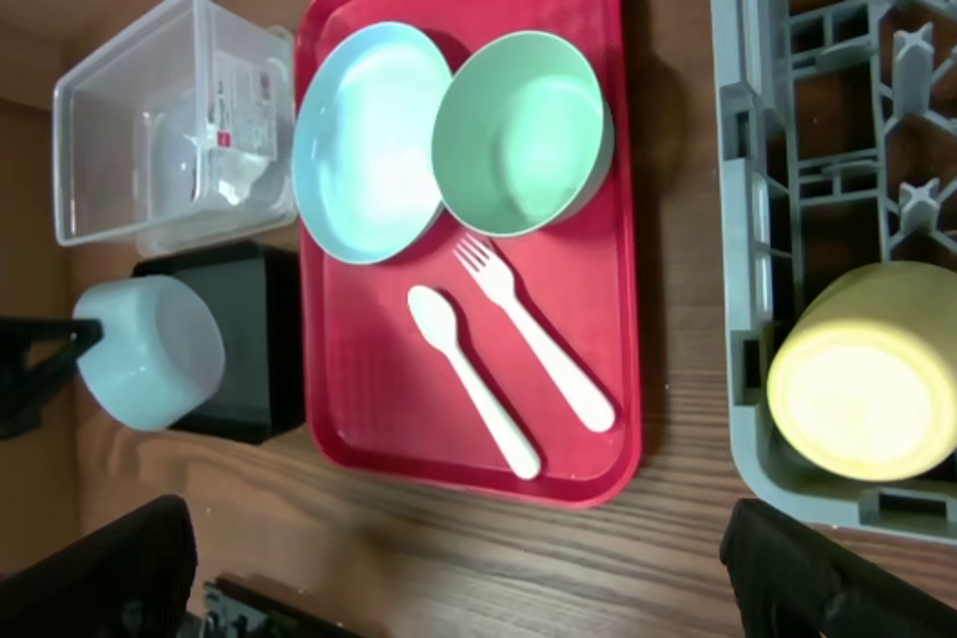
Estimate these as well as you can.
the white spoon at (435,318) left-right relation to gripper: left
the yellow cup horizontal side vs hand: right
the red serving tray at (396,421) lateral offset relative to the gripper: left 2.1 inches
